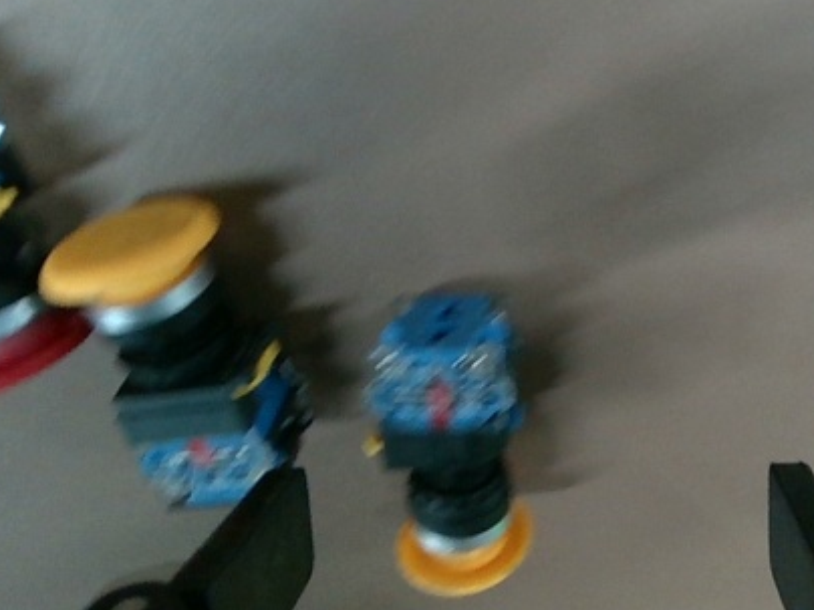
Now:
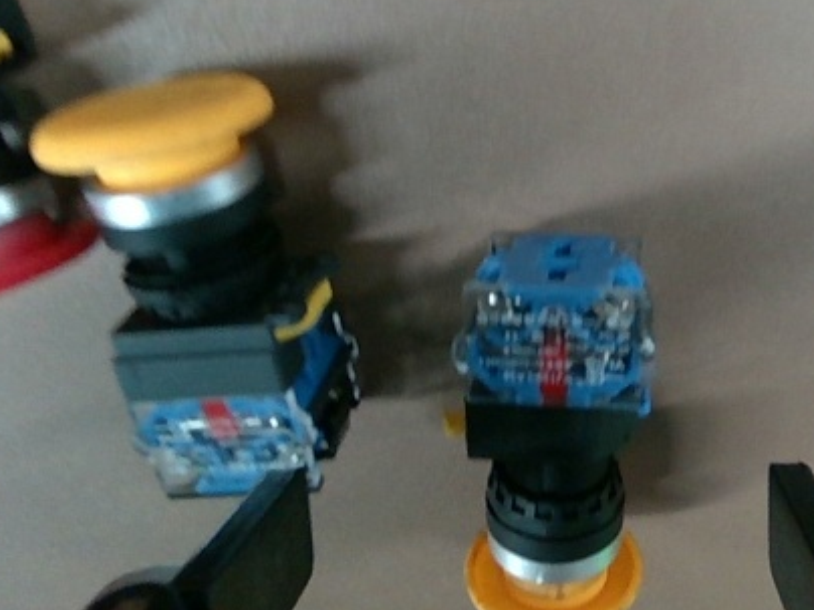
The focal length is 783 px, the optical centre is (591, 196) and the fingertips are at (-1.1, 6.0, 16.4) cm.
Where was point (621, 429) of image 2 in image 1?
[498, 441]
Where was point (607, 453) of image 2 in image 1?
[491, 458]
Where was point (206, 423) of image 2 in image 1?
[191, 454]
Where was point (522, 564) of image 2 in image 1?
[438, 540]
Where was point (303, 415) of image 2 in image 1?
[263, 443]
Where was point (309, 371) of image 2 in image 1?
[265, 411]
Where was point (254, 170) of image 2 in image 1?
[207, 274]
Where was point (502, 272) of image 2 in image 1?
[399, 336]
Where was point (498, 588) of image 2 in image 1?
[420, 559]
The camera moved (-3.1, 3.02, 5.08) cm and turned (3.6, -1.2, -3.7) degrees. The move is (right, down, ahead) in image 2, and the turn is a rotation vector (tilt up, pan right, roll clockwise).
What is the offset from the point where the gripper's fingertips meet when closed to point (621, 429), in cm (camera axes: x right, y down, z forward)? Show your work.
Same point in image 1: (498, 441)
Lens distortion: small
Without the rotation = (498, 441) rotated by (-3.6, 1.2, 3.7) degrees = (495, 489)
Disparity in x = 495 - 621 = -126 px
Pixels from centre = 495 - 591 = -96 px
Depth = (focal length · move right - pixels from centre · move ahead) / disparity = (783 · (-3.1) - (-96) · 5.08) / (-126) = (-2427.3 - (-487.68)) / (-126) = -1939.62 / (-126) = 15.4 cm
Right of the camera = (x - centre x) · depth / focal length = (621 - 591) · 15.4 / 783 = 0.6 cm
Down from the camera = (y - centre y) · depth / focal length = (429 - 196) · 15.4 / 783 = 4.6 cm
Offset = (right, down, depth) - fingertips = (0.6, 4.6, 15.4) - (-1.1, 6.0, 16.4) = (1.7, -1.4, -1.0) cm
Would closing now pinch that exact spot? maybe
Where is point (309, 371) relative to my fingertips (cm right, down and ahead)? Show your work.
Same point in image 1: (265, 411)
Lens distortion: small
Without the rotation = (265, 411) rotated by (-3.6, 1.2, 3.7) degrees = (263, 441)
Disparity in y = 441 - 371 = 70 px
Pixels from centre = 441 - 196 = 245 px
Depth = (focal length · move down - pixels from centre · move ahead) / disparity = (783 · 3.02 - 245 · 5.08) / 70 = (2364.66 - 1244.6) / 70 = 1120.06 / 70 = 16.0 cm
Right of the camera = (x - centre x) · depth / focal length = (309 - 591) · 16.0 / 783 = -5.8 cm
Down from the camera = (y - centre y) · depth / focal length = (371 - 196) · 16.0 / 783 = 3.6 cm
Offset = (right, down, depth) - fingertips = (-5.8, 3.6, 16.0) - (-1.1, 6.0, 16.4) = (-4.7, -2.4, -0.4) cm
Would closing now pinch that exact spot? no
